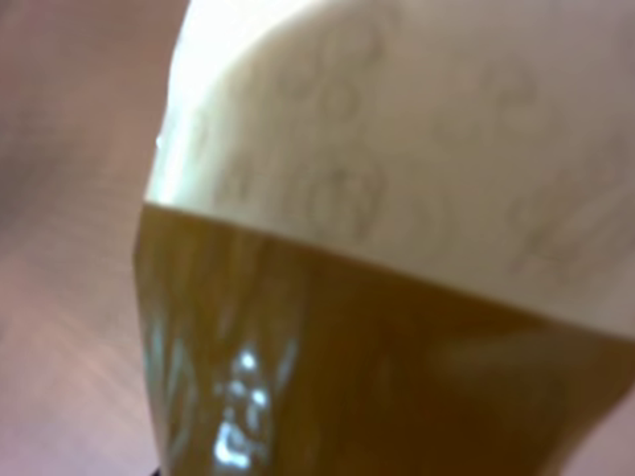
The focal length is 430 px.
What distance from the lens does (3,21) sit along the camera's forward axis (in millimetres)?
415

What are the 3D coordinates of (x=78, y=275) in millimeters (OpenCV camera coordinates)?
(-190, 30, 334)

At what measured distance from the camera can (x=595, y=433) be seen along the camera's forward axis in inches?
11.60

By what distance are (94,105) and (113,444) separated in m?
0.287

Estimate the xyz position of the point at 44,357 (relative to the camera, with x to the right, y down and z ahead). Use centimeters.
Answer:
(-20.5, 9.0, 31.5)

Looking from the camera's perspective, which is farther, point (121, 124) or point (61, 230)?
point (121, 124)

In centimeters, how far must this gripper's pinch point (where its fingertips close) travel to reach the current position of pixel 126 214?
30.3

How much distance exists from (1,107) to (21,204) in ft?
0.343

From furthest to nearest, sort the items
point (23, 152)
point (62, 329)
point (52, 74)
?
point (52, 74), point (23, 152), point (62, 329)

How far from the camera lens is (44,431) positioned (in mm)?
299

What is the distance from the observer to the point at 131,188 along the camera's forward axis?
356mm

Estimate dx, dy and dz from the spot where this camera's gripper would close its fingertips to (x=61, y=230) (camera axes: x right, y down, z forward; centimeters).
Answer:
(-20.8, -4.0, 25.1)

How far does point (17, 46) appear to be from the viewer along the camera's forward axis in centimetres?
40.5

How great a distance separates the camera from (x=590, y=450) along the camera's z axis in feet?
0.956

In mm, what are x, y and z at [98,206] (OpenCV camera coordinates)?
(-183, -26, 352)

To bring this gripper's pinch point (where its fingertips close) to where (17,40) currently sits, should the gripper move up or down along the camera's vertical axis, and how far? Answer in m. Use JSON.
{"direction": "up", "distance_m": 0.228}

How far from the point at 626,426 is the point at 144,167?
411 millimetres

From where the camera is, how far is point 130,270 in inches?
13.16

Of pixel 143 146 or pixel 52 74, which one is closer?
pixel 143 146

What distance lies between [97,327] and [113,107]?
19.7 centimetres

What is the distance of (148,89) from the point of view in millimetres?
387

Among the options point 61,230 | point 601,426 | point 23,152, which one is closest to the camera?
point 601,426

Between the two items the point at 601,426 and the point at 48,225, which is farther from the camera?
the point at 48,225

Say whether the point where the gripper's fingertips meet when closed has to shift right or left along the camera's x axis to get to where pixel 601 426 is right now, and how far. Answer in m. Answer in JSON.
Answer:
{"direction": "right", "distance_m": 0.196}

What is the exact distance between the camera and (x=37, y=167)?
1.194 ft

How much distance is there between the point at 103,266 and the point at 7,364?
0.099m

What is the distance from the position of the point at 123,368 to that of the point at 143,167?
0.541 ft
